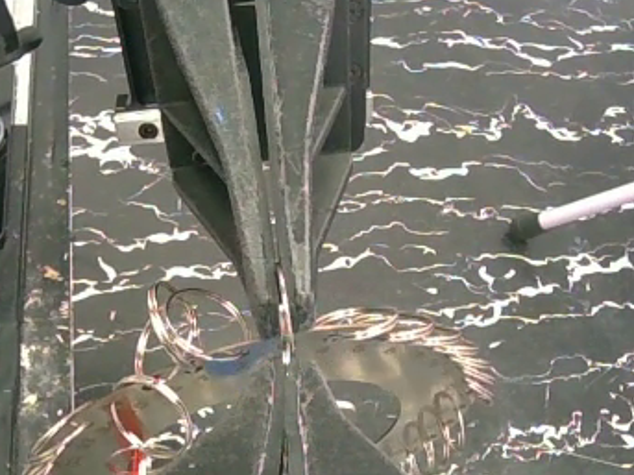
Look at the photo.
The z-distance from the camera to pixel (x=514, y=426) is 478 mm.
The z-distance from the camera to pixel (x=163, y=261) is 516 mm.
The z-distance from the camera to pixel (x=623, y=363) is 526 mm.
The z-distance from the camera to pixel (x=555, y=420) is 486 mm.
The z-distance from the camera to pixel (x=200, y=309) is 492 mm.
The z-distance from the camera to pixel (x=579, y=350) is 526 mm.
